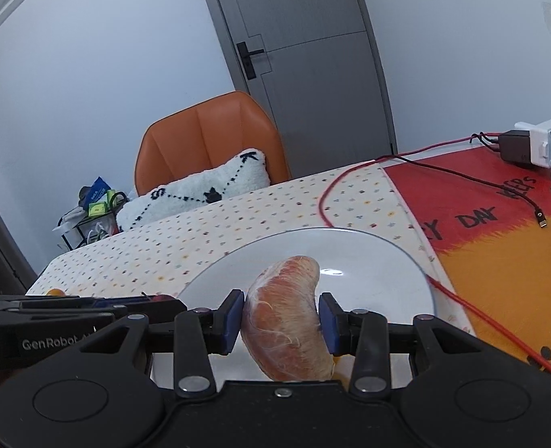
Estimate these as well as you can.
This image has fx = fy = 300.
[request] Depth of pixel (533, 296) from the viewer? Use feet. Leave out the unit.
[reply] 0.6
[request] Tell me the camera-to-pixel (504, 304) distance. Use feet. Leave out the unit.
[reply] 0.6
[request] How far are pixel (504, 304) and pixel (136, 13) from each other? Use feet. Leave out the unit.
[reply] 7.0
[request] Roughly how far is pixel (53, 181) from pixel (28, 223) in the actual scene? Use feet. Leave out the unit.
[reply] 2.2
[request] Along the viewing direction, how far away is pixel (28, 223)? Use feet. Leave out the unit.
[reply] 7.0
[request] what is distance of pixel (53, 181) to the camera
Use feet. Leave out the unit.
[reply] 6.4
